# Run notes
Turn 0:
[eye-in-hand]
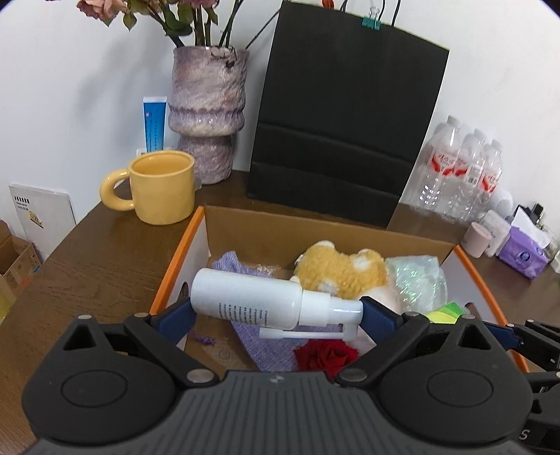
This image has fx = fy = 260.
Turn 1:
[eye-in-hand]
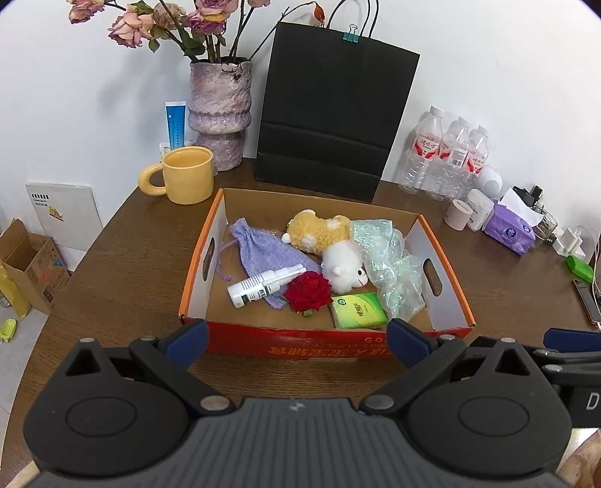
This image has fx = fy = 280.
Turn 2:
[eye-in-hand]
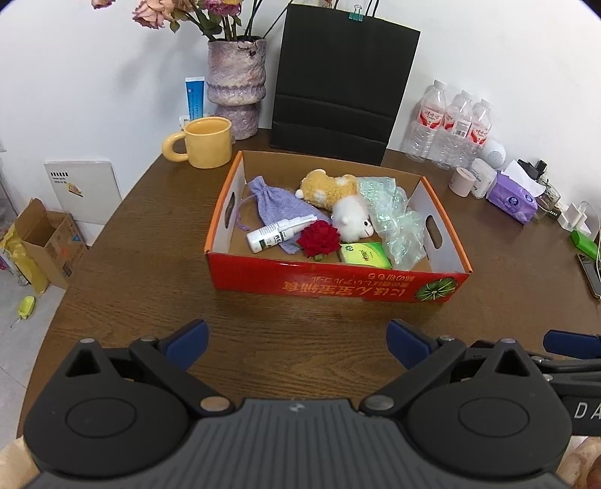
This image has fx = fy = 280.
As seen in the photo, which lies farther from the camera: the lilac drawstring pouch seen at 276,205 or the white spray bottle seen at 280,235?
The lilac drawstring pouch is more distant.
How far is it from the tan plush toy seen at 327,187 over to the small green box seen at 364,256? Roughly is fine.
Around 13 centimetres, point to point.
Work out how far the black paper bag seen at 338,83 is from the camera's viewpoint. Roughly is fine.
Roughly 48 centimetres.
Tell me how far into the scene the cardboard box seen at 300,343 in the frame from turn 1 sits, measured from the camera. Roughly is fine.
I'd say 27 centimetres.
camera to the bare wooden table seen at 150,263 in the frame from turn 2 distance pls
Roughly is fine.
The camera is 36 centimetres from the bare wooden table seen at 150,263 in the frame from turn 2.
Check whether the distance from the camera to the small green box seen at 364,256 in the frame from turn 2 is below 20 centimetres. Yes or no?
no
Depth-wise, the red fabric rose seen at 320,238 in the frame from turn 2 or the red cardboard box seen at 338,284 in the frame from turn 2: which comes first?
The red cardboard box is the nearer one.
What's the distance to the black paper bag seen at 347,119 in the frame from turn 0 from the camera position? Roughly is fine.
It's roughly 34 centimetres from the lens.
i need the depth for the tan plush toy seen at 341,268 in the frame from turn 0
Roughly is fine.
Approximately 25 centimetres.
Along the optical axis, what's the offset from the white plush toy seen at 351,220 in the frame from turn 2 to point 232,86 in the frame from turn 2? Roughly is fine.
Point 232,86 in the frame from turn 2 sits 10 centimetres further back.
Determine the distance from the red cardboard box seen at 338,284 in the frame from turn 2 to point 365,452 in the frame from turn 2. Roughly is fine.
Straight line: 28 centimetres.
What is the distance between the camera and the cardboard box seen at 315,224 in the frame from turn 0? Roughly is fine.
Roughly 28 centimetres from the viewpoint.
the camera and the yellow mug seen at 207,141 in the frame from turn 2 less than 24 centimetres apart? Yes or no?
no
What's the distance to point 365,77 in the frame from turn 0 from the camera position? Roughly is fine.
Close to 30 centimetres.
